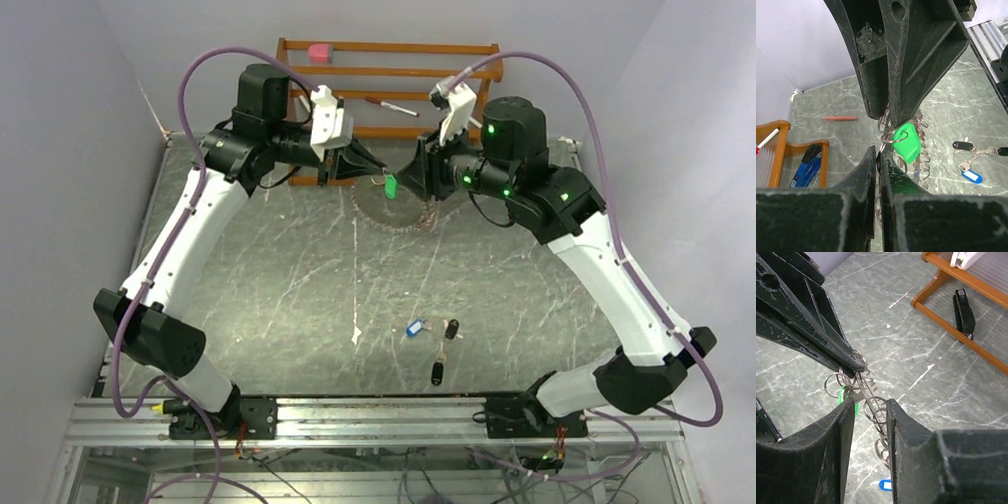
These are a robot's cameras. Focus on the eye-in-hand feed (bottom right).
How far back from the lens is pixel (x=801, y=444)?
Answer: 6.8 cm.
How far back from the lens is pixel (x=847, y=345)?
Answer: 16.5 cm.
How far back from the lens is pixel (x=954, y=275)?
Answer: 45.2 cm.
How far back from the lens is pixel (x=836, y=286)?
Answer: 70.8 cm.
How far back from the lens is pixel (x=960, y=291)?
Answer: 56.4 cm.
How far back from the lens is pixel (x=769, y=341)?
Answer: 67.6 cm.
